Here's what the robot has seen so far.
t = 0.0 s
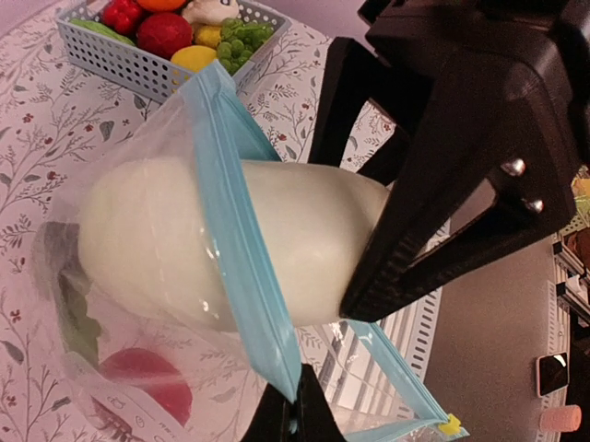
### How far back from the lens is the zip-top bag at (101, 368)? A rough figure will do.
0.23 m

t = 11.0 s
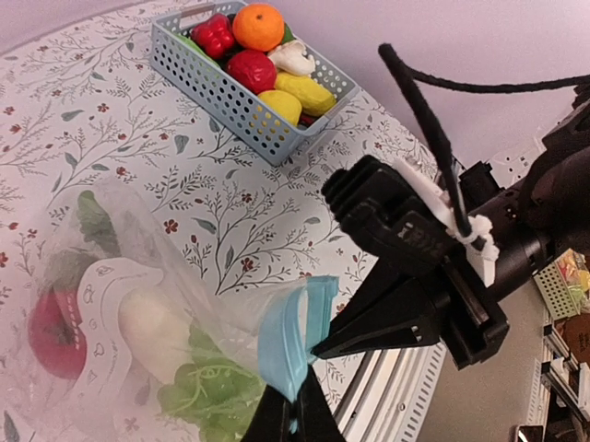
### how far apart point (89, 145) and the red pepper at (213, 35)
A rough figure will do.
0.23 m

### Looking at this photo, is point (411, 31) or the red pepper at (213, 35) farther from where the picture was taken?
point (411, 31)

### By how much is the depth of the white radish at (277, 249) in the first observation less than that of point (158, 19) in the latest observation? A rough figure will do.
0.28 m

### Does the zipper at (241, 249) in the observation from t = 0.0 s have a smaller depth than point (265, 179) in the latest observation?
yes

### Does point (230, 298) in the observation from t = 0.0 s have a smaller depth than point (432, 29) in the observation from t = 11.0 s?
yes

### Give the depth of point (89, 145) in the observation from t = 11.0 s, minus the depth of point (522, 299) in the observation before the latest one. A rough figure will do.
-0.13 m

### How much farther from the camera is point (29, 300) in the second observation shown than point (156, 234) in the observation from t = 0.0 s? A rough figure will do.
0.14 m

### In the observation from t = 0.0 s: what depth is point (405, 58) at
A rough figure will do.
0.09 m

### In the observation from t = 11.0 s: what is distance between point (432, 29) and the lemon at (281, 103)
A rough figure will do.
0.45 m

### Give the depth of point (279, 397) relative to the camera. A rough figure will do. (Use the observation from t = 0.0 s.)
0.07 m

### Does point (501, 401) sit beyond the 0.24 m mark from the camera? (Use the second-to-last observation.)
yes

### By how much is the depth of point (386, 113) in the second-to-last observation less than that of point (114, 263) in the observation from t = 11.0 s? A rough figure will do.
0.16 m

